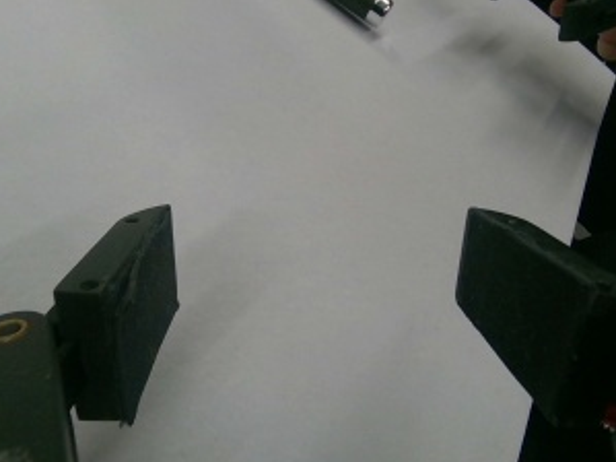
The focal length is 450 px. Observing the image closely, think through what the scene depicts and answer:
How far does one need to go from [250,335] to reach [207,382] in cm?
2.2

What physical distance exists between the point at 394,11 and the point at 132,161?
262mm

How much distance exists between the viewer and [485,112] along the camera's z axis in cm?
32.1

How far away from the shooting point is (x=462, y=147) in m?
0.281

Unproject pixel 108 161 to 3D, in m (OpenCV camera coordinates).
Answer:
(-0.073, -0.025, 0.157)

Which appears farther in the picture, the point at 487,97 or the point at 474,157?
the point at 487,97

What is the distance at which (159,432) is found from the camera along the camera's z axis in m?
0.121

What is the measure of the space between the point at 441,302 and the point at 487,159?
0.411ft

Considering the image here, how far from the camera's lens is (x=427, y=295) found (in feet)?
0.656

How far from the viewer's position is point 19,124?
147mm

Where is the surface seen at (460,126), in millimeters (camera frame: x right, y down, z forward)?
(96, -66, 293)

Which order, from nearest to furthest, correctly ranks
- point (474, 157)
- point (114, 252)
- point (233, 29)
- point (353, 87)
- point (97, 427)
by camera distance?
point (114, 252), point (97, 427), point (233, 29), point (353, 87), point (474, 157)

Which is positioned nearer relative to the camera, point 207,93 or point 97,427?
point 97,427

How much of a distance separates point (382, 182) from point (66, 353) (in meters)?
0.183

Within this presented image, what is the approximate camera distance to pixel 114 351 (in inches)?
2.63

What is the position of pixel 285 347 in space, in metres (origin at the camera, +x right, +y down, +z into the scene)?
(-0.008, 0.040, 0.153)

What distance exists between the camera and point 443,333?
0.193 m

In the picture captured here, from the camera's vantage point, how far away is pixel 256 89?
217 mm

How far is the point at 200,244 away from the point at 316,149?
8.3 cm

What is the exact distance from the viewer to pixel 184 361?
0.439ft

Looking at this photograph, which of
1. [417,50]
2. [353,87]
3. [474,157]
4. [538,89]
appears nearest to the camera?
[353,87]

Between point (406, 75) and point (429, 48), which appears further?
point (429, 48)

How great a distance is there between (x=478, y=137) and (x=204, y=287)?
0.222 m
